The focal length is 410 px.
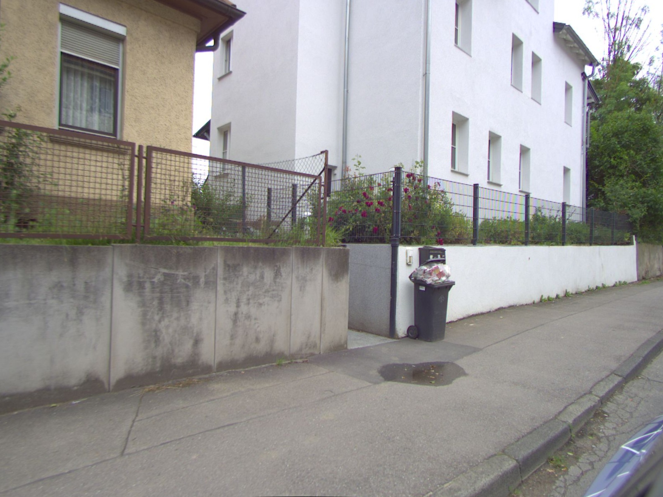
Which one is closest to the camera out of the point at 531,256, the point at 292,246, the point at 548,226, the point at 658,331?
the point at 292,246

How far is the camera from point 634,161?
1816cm

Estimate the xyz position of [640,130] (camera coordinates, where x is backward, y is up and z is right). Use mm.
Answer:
(-18546, 4885, 13207)

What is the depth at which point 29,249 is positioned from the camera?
295cm

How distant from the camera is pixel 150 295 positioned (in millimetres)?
3610

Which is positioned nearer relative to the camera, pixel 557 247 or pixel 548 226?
pixel 557 247

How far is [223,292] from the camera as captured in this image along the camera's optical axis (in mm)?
4139

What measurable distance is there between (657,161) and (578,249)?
31.0ft

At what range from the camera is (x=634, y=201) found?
17342 mm

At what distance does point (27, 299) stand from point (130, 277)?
76 cm

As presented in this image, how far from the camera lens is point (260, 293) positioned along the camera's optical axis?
14.7 ft

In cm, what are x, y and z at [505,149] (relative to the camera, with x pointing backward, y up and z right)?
(-1162, 262, 476)

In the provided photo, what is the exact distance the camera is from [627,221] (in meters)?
16.7

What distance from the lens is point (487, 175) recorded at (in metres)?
10.9

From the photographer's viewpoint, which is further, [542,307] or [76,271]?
[542,307]

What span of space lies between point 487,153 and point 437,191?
13.0 ft

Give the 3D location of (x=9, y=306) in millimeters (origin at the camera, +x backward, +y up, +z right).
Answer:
(-2866, -409, -2358)

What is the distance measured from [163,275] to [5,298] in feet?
3.91

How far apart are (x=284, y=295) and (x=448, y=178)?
20.3 ft

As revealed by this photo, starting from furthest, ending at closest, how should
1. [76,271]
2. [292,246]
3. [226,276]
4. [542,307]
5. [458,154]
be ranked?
1. [458,154]
2. [542,307]
3. [292,246]
4. [226,276]
5. [76,271]

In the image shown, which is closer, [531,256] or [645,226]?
[531,256]

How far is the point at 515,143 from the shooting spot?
477 inches

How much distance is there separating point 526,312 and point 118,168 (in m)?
7.74
